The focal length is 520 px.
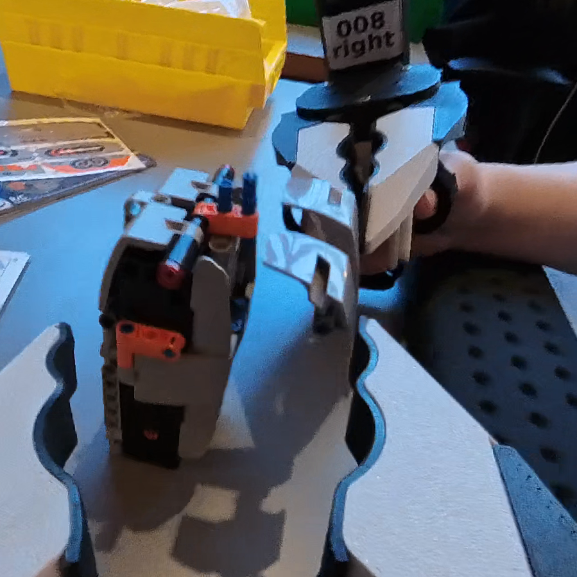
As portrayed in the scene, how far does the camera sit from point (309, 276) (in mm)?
154

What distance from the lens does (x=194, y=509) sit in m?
0.202

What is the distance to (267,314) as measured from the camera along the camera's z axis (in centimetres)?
32.7

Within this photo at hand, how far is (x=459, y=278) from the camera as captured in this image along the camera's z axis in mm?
363

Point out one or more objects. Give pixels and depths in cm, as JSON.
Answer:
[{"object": "toy model", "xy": [174, 339], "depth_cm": 16.7}, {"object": "gray table", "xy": [60, 246], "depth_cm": 34.6}, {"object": "yellow bin", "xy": [133, 45], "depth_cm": 54.3}]

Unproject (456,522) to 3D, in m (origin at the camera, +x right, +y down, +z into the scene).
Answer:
(0.024, 0.035, 0.075)

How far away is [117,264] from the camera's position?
0.522 ft

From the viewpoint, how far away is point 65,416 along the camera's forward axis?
0.098m

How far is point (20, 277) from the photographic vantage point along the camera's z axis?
30.8 cm

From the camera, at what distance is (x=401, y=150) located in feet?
0.769

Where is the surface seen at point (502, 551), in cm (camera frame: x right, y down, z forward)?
(2.9, 3.7, 7.1)
